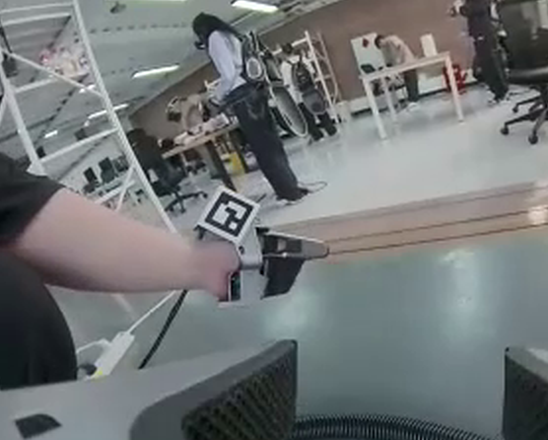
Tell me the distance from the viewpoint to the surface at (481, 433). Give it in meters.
0.26 metres
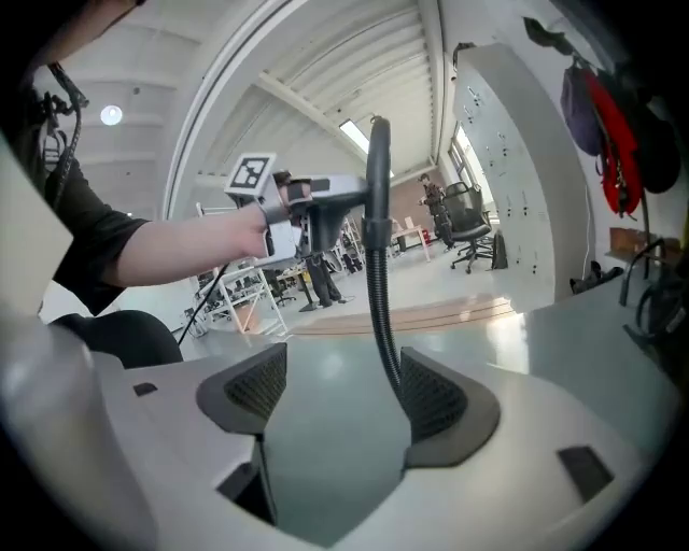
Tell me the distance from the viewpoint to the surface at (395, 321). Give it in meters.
1.05 metres
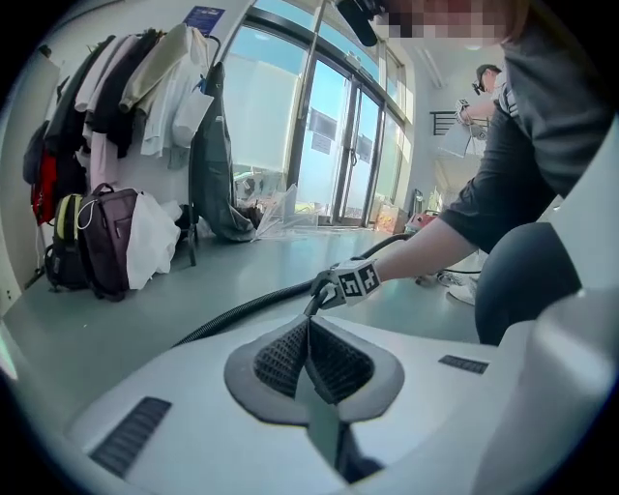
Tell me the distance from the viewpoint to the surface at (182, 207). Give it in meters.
0.74 metres
